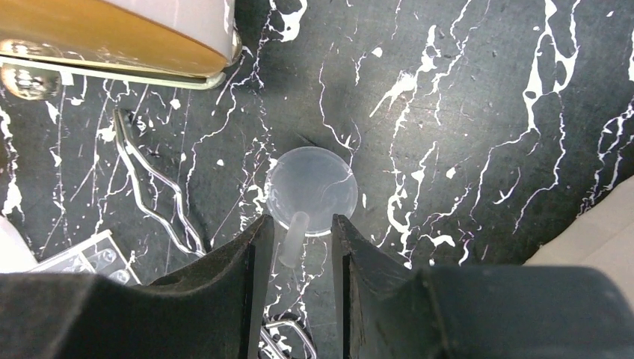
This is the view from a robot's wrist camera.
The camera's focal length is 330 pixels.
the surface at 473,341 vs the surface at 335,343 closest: surface at 473,341
